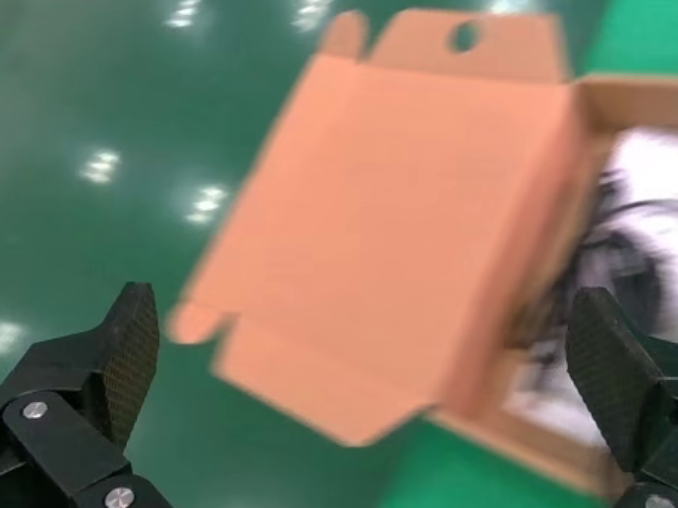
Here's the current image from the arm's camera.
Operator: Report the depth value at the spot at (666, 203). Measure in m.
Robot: 0.400
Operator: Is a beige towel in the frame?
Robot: no
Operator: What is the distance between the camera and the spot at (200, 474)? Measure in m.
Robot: 0.509
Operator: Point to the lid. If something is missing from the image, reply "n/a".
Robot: (392, 213)
